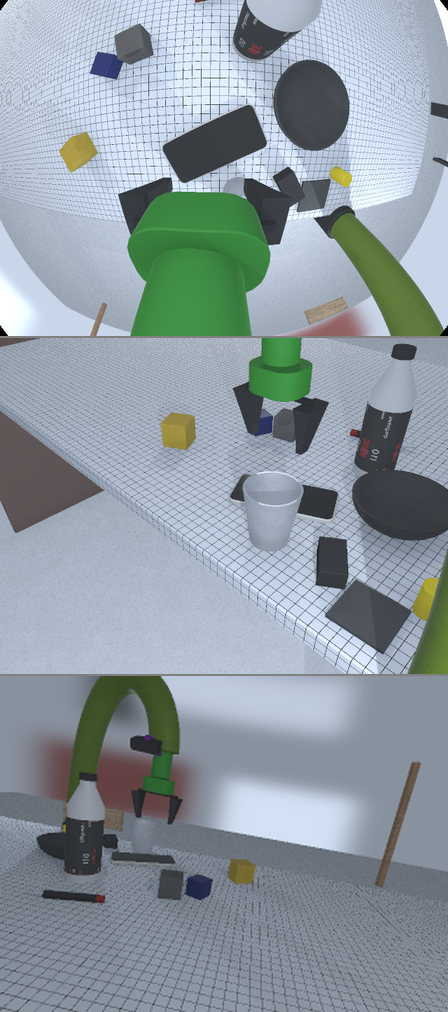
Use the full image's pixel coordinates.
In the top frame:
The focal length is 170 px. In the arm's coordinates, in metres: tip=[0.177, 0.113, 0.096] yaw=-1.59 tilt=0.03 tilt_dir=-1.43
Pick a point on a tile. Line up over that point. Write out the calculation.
Tile: pixel (313, 194)
Going straight down, the gripper lands at: (209, 157)
Error right in the image ~ 0.203 m
Error up in the image ~ -0.075 m
Image right, in the arm's axes = (cos(yaw), sin(yaw)) = (cos(-1.59), sin(-1.59)) = (-0.019, -1.000)
Image up, in the arm's axes = (-sin(yaw), cos(yaw)) = (1.000, -0.019)
Move = error right * image right + error up * image up = 0.203 * (-0.019, -1.000) + (-0.075) * (1.000, -0.019) = (-0.079, -0.202) m
Target = tip + move = (0.177, 0.113) + (-0.079, -0.202) = (0.098, -0.089) m
Length of the move = sqrt((-0.079)**2 + (-0.202)**2) = 0.217 m
Lined up to begin with (within 0.02 m)? 0.217 >= 0.02, so no
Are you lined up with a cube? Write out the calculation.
Cube: pixel (133, 44)
Going straight down, the gripper lands at: (209, 157)
Error right in the image ~ -0.106 m
Error up in the image ~ 0.171 m
Image right, in the arm's axes = (cos(yaw), sin(yaw)) = (cos(-1.59), sin(-1.59)) = (-0.019, -1.000)
Image up, in the arm's axes = (-sin(yaw), cos(yaw)) = (1.000, -0.019)
Move = error right * image right + error up * image up = -0.106 * (-0.019, -1.000) + 0.171 * (1.000, -0.019) = (0.173, 0.103) m
Target = tip + move = (0.177, 0.113) + (0.173, 0.103) = (0.350, 0.216) m
Length of the move = sqrt(0.173**2 + 0.103**2) = 0.201 m
Lined up (within 0.02 m)? 0.201 >= 0.02, so no
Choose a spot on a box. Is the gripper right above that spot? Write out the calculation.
Box: pixel (289, 185)
Going straight down, the gripper lands at: (209, 157)
Error right in the image ~ 0.131 m
Error up in the image ~ -0.040 m
Image right, in the arm's axes = (cos(yaw), sin(yaw)) = (cos(-1.59), sin(-1.59)) = (-0.019, -1.000)
Image up, in the arm's axes = (-sin(yaw), cos(yaw)) = (1.000, -0.019)
Move = error right * image right + error up * image up = 0.131 * (-0.019, -1.000) + (-0.040) * (1.000, -0.019) = (-0.042, -0.130) m
Target = tip + move = (0.177, 0.113) + (-0.042, -0.130) = (0.135, -0.017) m
Length of the move = sqrt((-0.042)**2 + (-0.130)**2) = 0.137 m
Lined up (within 0.02 m)? 0.137 >= 0.02, so no
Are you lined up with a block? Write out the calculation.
Block: pixel (78, 151)
Going straight down, the gripper lands at: (209, 157)
Error right in the image ~ -0.216 m
Error up in the image ~ 0.024 m
Image right, in the arm's axes = (cos(yaw), sin(yaw)) = (cos(-1.59), sin(-1.59)) = (-0.019, -1.000)
Image up, in the arm's axes = (-sin(yaw), cos(yaw)) = (1.000, -0.019)
Move = error right * image right + error up * image up = -0.216 * (-0.019, -1.000) + 0.024 * (1.000, -0.019) = (0.028, 0.216) m
Target = tip + move = (0.177, 0.113) + (0.028, 0.216) = (0.205, 0.329) m
Length of the move = sqrt(0.028**2 + 0.216**2) = 0.218 m
Lined up (within 0.02 m)? 0.218 >= 0.02, so no
